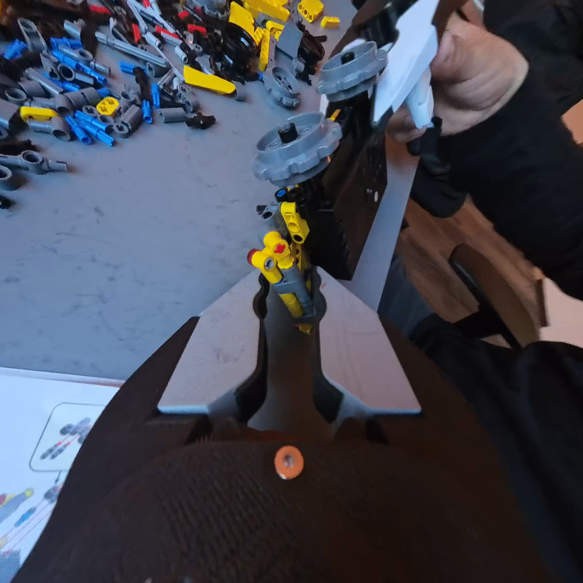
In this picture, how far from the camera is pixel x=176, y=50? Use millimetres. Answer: About 188 mm
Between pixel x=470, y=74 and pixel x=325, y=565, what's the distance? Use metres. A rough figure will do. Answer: About 0.31 m
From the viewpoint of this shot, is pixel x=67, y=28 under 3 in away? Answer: No
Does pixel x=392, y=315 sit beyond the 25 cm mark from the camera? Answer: Yes
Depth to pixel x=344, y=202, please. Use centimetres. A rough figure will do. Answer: About 13 cm
